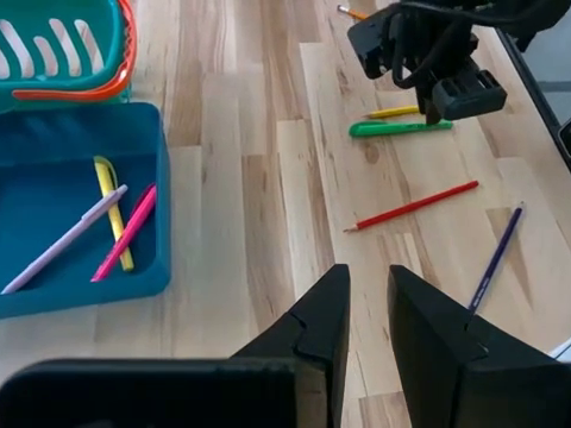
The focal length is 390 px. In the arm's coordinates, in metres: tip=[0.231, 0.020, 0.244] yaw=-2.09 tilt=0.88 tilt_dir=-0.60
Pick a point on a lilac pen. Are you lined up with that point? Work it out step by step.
Lilac pen: pixel (100, 208)
Going straight down, the gripper lands at: (325, 391)
Gap right in the image ≈ -0.224 m
Gap up in the image ≈ 0.158 m
Image right, in the arm's axes = (cos(yaw), sin(yaw)) = (cos(-2.09), sin(-2.09)) = (-0.496, -0.868)
Image up, in the arm's axes = (-sin(yaw), cos(yaw)) = (0.868, -0.496)
Move = gap right · image right + gap up · image up = -0.224 · (-0.496, -0.868) + 0.158 · (0.868, -0.496) = (0.248, 0.116) m
New position = tip + move = (0.231, 0.020) + (0.248, 0.116) = (0.479, 0.136) m
Length of the move = √(0.248² + 0.116²) = 0.274 m
Lined up (within 0.02 m)? 0.274 ≥ 0.02, so no
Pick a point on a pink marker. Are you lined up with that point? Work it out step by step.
Pink marker: pixel (144, 207)
Going straight down, the gripper lands at: (325, 391)
Gap right in the image ≈ -0.188 m
Gap up in the image ≈ 0.167 m
Image right, in the arm's axes = (cos(yaw), sin(yaw)) = (cos(-2.09), sin(-2.09)) = (-0.496, -0.868)
Image up, in the arm's axes = (-sin(yaw), cos(yaw)) = (0.868, -0.496)
Move = gap right · image right + gap up · image up = -0.188 · (-0.496, -0.868) + 0.167 · (0.868, -0.496) = (0.238, 0.080) m
New position = tip + move = (0.231, 0.020) + (0.238, 0.080) = (0.469, 0.100) m
Length of the move = √(0.238² + 0.080²) = 0.251 m
Lined up (within 0.02 m)? 0.251 ≥ 0.02, so no
